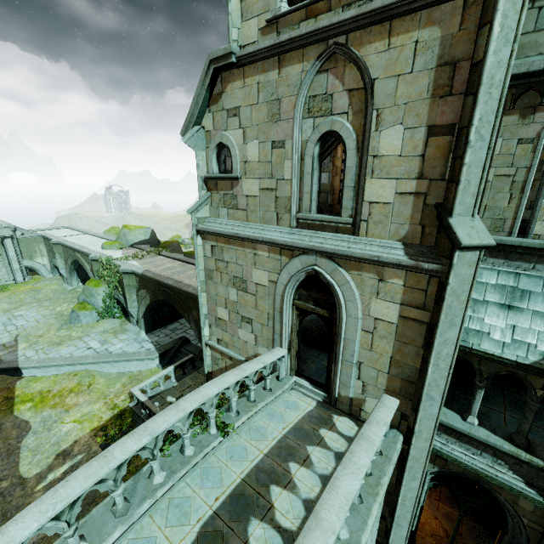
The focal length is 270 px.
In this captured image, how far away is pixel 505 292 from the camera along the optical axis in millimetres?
6477

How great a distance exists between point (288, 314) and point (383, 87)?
18.8ft

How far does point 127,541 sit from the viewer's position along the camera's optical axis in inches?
176

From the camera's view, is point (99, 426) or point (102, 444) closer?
point (102, 444)

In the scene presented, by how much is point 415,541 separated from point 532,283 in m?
9.31

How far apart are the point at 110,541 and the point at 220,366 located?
6.57 m

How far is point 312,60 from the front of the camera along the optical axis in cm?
596

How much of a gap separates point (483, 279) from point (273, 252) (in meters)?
5.36

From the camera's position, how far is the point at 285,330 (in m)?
8.08

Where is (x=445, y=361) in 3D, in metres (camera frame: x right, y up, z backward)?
(3.64, -1.88, -5.70)

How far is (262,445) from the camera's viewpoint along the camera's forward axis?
20.5 ft

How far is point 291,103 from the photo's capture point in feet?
21.3

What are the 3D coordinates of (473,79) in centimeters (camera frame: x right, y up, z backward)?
(328, 312, -441)

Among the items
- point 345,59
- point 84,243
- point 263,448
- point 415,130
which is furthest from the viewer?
point 84,243

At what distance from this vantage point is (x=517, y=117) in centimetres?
603

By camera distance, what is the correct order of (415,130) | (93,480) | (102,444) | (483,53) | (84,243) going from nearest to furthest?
(93,480)
(483,53)
(415,130)
(102,444)
(84,243)

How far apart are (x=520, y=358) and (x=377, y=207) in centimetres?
447

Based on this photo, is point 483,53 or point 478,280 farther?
point 478,280

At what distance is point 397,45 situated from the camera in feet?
16.4

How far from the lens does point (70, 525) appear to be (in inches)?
157

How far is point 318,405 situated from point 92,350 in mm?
16943

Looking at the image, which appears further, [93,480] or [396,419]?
[396,419]

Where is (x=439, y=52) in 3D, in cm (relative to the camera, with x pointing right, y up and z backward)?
(286, 377, -466)
